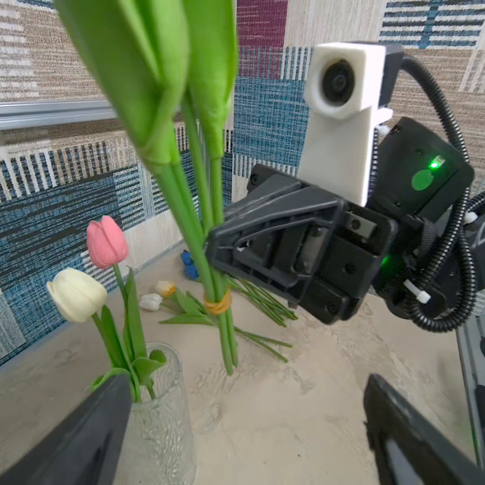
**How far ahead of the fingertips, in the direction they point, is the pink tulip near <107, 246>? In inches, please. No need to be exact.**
6 inches

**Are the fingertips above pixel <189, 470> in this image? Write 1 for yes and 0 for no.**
1

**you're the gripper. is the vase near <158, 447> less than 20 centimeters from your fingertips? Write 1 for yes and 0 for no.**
0

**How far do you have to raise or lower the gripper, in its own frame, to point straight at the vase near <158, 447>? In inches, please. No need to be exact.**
down: 8 inches

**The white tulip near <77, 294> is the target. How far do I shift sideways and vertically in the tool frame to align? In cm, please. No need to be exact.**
left: 13 centimeters and down: 5 centimeters

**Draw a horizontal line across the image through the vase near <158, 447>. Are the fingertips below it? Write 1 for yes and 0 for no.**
0

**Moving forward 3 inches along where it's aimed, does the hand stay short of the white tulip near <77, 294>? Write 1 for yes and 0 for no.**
1

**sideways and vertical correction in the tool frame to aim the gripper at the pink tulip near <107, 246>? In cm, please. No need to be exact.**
left: 12 centimeters and down: 4 centimeters

